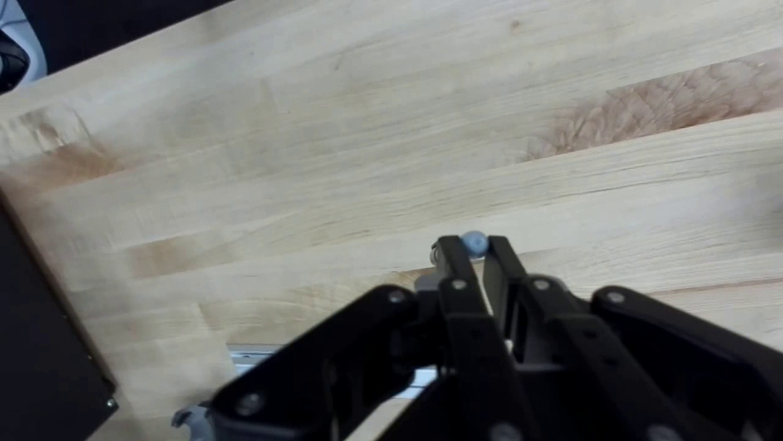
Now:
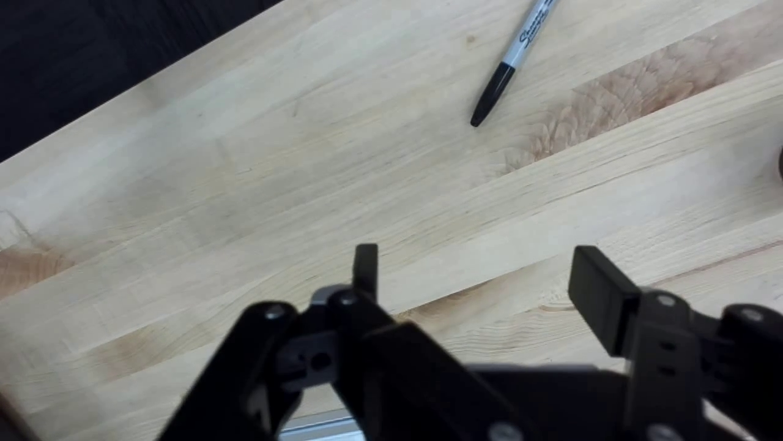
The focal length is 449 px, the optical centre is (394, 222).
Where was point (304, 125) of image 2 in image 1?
[344, 80]
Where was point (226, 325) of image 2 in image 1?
[246, 250]
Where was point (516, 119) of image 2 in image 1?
[545, 110]
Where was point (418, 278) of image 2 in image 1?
[424, 243]
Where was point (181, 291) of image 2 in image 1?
[212, 211]
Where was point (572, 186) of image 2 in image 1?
[587, 185]
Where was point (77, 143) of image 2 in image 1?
[141, 60]
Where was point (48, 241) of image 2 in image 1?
[104, 144]
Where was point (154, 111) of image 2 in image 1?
[211, 42]
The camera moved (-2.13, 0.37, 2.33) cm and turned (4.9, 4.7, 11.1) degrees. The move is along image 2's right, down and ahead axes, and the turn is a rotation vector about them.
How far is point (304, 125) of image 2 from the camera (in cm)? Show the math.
In image 1: (344, 80)
Lens distortion: small
With the camera's turn undone = (344, 80) rotated by (-4.9, -4.7, -11.1) degrees = (285, 135)
Disparity in x = 285 - 304 = -19 px
Pixels from centre = 285 - 394 = -109 px
Depth = (focal length · move right - pixels from centre · move ahead) / disparity = (449 · (-2.13) - (-109) · 2.33) / (-19) = (-956.37 - (-253.97)) / (-19) = -702.4 / (-19) = 37.0 cm
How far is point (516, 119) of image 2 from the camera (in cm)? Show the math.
In image 1: (545, 110)
Lens distortion: small
With the camera's turn undone = (545, 110) rotated by (-4.9, -4.7, -11.1) degrees = (483, 130)
Disparity in x = 483 - 516 = -33 px
Pixels from centre = 483 - 394 = 89 px
Depth = (focal length · move right - pixels from centre · move ahead) / disparity = (449 · (-2.13) - 89 · 2.33) / (-33) = (-956.37 - 207.37) / (-33) = -1163.74 / (-33) = 35.3 cm
